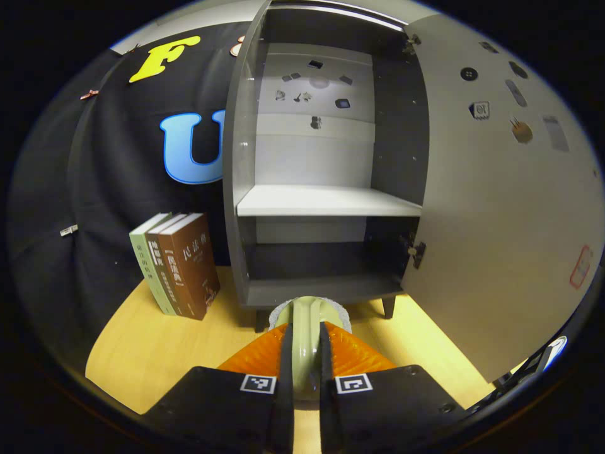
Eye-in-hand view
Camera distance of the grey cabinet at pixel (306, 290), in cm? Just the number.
39.0
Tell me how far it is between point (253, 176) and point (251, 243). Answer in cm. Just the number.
19.4
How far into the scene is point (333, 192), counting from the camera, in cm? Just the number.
47.5
